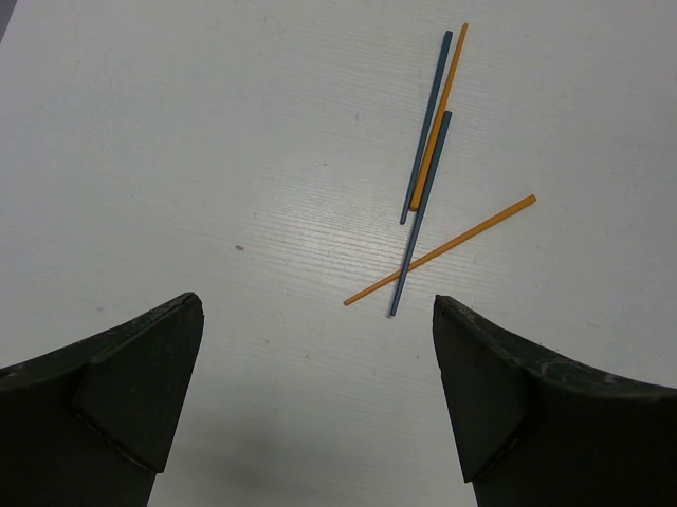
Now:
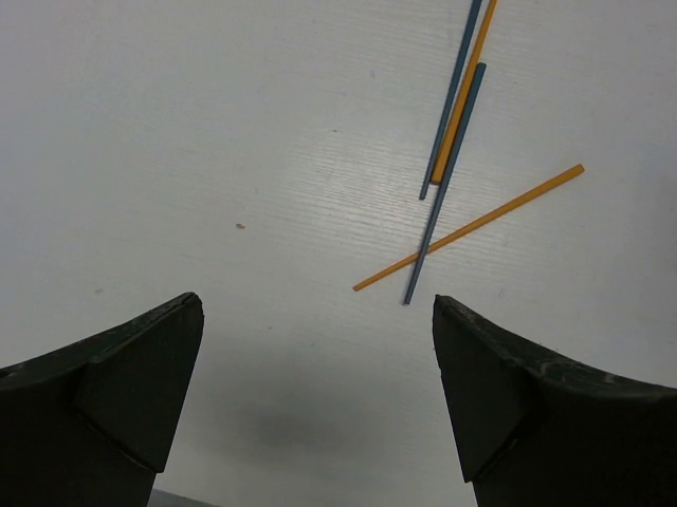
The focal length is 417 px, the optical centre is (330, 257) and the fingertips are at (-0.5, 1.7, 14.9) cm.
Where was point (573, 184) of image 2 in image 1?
[528, 211]
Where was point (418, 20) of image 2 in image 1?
[394, 75]
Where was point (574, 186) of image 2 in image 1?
[529, 213]
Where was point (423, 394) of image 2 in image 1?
[410, 400]
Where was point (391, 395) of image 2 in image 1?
[381, 402]
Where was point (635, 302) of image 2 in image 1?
[584, 312]
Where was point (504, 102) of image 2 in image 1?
[467, 144]
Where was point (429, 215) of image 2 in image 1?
[409, 237]
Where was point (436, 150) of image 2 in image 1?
[413, 181]
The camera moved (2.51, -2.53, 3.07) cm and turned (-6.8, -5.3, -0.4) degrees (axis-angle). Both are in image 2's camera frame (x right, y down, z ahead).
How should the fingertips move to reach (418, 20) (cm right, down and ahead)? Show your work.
Match in image 1: (394, 75)
Lens distortion: small
Corrected for the turn = (394, 75) rotated by (6.8, 5.3, 0.4) degrees = (441, 9)
Disparity in x = 441 − 418 = 23 px
Pixels from centre = 441 − 330 = 111 px
Depth = (focal length × move right − pixels from centre × move ahead) / disparity = (417 × 2.51 − 111 × 3.07) / 23 = (1046.67 − 340.77) / 23 = 705.9 / 23 = 30.7 cm
Right of the camera ≈ 6.6 cm
Down from the camera ≈ -17.6 cm
Offset = (right, down, depth) − fingertips = (6.6, -17.6, 30.7) − (-0.5, 1.7, 14.9) = (7.1, -19.3, 15.8) cm
Is that point where the fingertips would close? no
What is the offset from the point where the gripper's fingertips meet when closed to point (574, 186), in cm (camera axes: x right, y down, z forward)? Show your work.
Match in image 1: (529, 213)
Lens distortion: small
Corrected for the turn = (529, 213) rotated by (6.8, 5.3, 0.4) degrees = (584, 160)
Disparity in y = 160 − 186 = -26 px
Pixels from centre = 160 − 257 = -97 px
Depth = (focal length × move down − pixels from centre × move ahead) / disparity = (417 × (-2.53) − (-97) × 3.07) / (-26) = (-1055.01 − (-297.79)) / (-26) = -757.22 / (-26) = 29.1 cm
Right of the camera ≈ 17.3 cm
Down from the camera ≈ -5.1 cm
Offset = (right, down, depth) − fingertips = (17.3, -5.1, 29.1) − (-0.5, 1.7, 14.9) = (17.8, -6.8, 14.2) cm
Is that point where the fingertips would close? no
